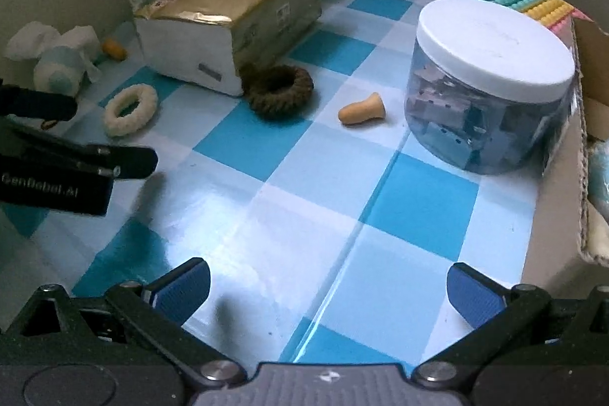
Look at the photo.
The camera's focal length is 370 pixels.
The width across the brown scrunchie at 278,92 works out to 43mm.
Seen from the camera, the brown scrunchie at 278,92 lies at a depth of 239mm.
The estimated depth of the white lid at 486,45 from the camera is 172mm.
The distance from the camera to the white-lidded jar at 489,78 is 159mm.
